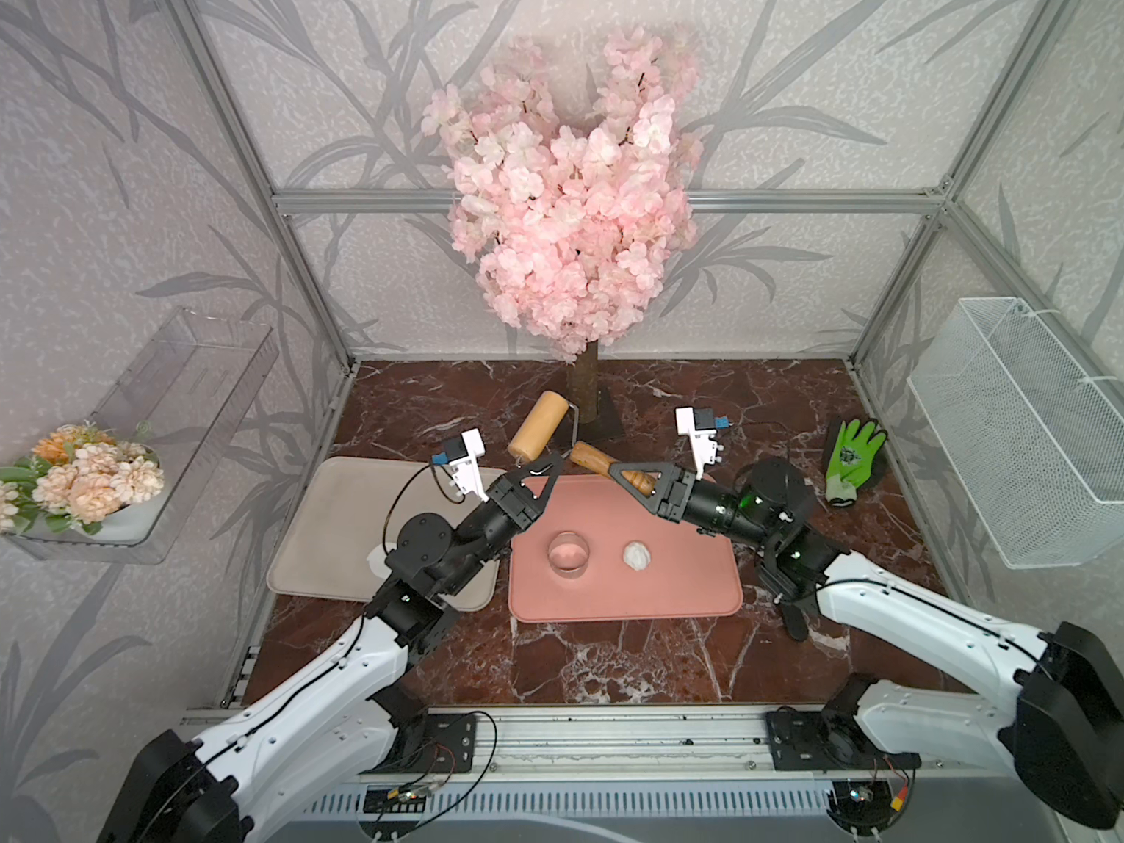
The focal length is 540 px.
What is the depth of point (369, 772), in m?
0.723
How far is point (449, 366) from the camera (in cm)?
123.0
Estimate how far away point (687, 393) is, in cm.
116.7
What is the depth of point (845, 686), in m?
0.687
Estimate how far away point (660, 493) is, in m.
0.641
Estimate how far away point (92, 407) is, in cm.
63.6
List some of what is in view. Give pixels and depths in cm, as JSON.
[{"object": "white dough ball", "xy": [636, 556], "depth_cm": 89.9}, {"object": "artificial cherry blossom tree", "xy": [568, 229], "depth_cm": 64.2}, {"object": "white wire mesh basket", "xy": [1058, 481], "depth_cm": 62.1}, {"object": "round metal cutter ring", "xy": [568, 551], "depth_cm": 92.7}, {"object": "aluminium base rail", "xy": [538, 774], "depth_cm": 73.7}, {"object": "peach artificial flower bouquet", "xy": [84, 476], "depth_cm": 50.2}]
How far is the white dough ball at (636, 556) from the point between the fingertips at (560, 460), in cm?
30.2
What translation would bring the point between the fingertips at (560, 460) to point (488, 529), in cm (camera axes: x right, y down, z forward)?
-8.1, 7.3, -6.2
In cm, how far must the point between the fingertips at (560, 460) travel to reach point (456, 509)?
14.0
